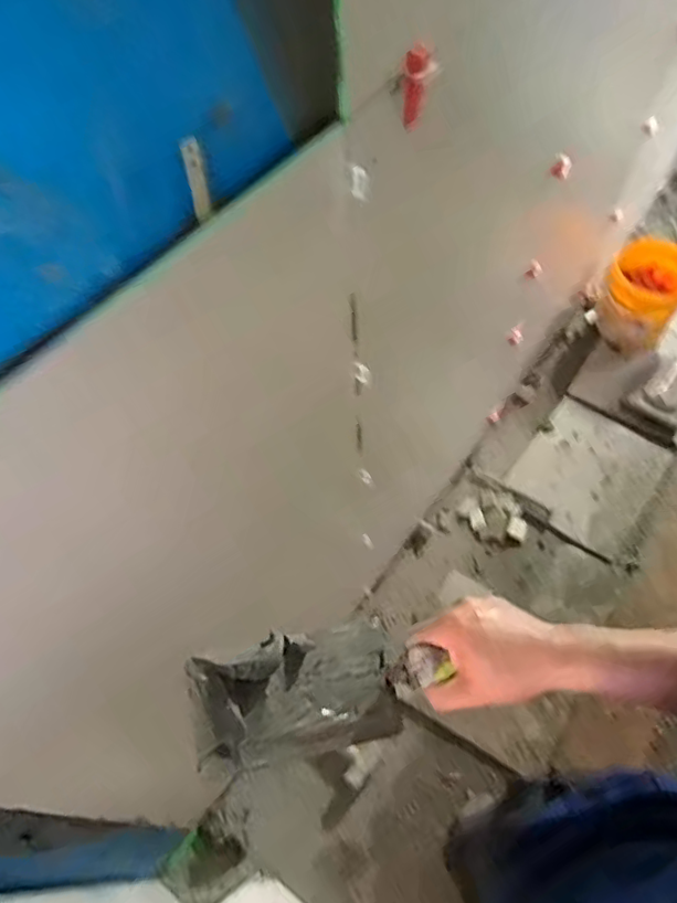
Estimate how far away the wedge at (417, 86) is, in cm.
59.3
